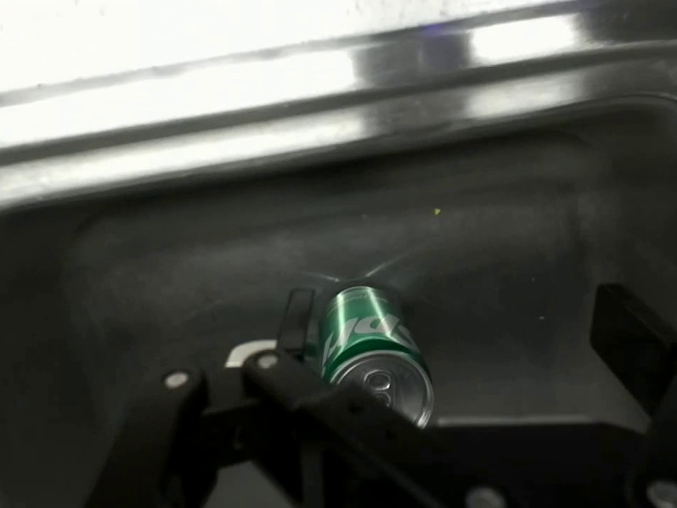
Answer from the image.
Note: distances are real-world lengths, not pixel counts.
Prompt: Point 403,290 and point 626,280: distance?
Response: 146 mm

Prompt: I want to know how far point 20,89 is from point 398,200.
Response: 208 mm

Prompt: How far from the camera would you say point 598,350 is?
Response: 152 mm

